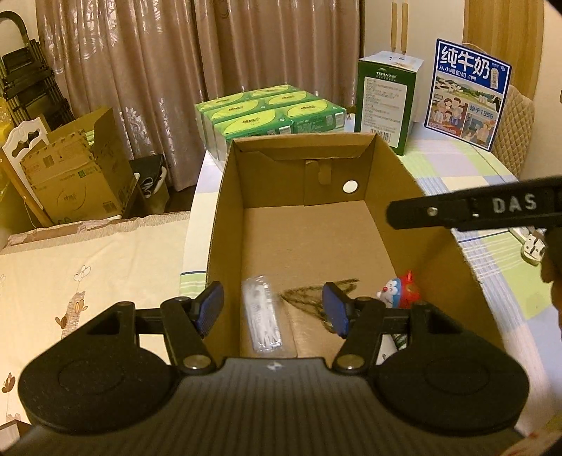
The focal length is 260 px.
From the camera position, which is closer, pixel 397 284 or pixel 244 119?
pixel 397 284

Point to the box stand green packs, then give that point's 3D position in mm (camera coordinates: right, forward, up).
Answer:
[270, 119], at (-7, 464, 193)

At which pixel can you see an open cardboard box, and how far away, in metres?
[316,240], 0.378 metres

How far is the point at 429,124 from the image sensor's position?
641mm

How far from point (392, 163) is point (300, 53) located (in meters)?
1.22

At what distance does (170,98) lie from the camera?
1310mm

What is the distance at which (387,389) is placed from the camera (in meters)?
0.05

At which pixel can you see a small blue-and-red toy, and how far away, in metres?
(400, 289), 0.239 metres

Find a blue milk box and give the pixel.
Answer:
[467,95]

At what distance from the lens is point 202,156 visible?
1629mm

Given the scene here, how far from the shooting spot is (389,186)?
1.076 ft

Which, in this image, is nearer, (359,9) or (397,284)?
(397,284)

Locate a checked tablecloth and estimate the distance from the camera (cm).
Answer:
(457, 165), 51.2 cm

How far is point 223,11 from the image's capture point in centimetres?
98.8

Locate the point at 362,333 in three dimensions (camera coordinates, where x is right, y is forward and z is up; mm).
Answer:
(27, 74, -35)

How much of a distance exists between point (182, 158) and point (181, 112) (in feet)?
1.01

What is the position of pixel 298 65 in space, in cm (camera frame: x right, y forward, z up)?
(12.6, 123.9, 86.1)

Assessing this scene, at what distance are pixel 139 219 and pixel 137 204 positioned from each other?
0.35 metres

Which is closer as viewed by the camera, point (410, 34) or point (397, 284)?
point (397, 284)

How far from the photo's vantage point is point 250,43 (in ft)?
3.85

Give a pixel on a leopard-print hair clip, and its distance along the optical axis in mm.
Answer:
[309, 298], 312 mm

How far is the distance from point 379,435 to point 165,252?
0.79 metres

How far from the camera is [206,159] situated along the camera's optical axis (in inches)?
22.24
